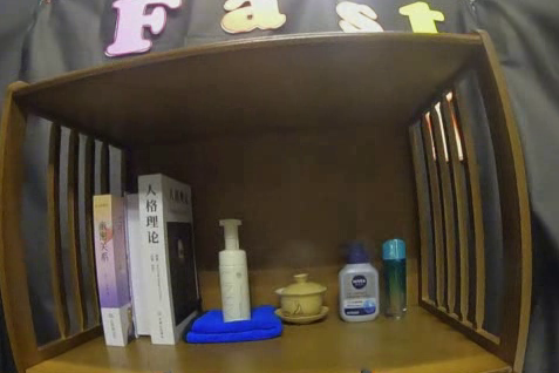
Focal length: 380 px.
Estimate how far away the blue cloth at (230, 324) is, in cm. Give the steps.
True size ≈ 12.5 cm
Opposite edges: (190, 328), (280, 321)
Size in pixels = √((280 − 190)² + (328 − 321)²) = 90 px
Depth = focal length × true size / size in pixels = 380 × 12.5 / 90 = 52.8 cm
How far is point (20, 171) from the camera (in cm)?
36.6
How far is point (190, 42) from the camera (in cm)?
122.6
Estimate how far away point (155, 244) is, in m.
0.49
